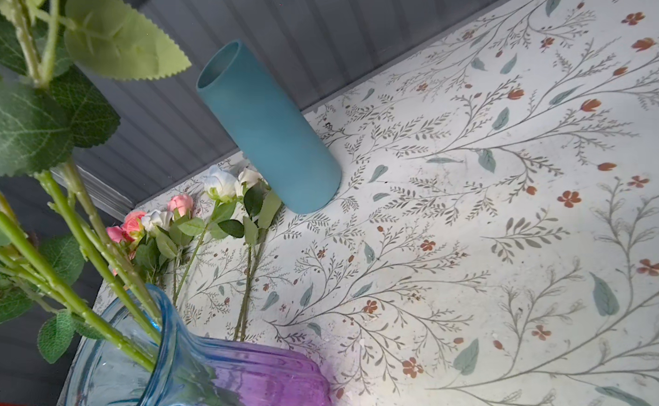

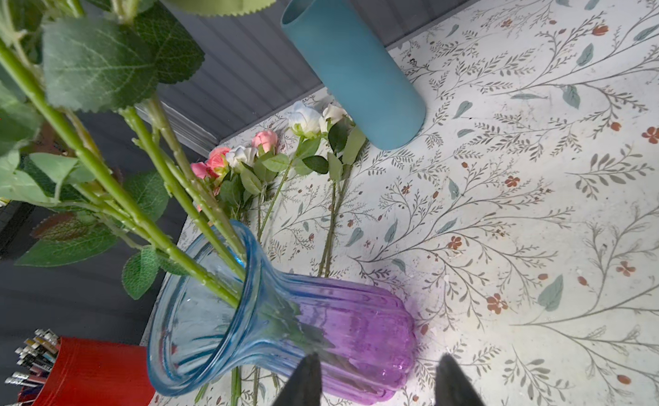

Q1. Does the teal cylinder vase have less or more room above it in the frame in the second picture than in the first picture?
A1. less

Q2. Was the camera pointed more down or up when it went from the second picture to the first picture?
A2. up

